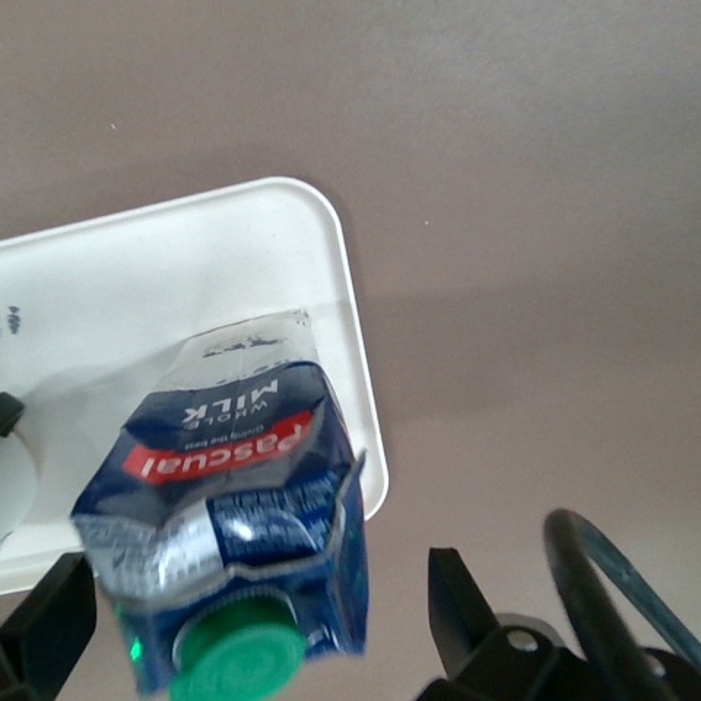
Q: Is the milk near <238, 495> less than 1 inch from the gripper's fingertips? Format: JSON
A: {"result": false}
